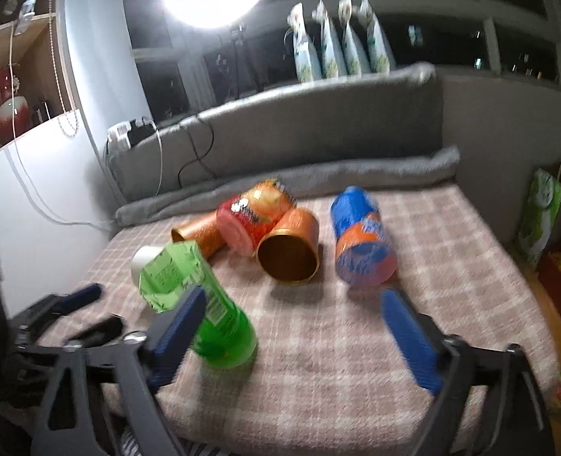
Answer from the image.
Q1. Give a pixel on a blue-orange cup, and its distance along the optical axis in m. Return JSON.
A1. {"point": [361, 237], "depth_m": 0.227}

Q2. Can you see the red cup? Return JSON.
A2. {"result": true}

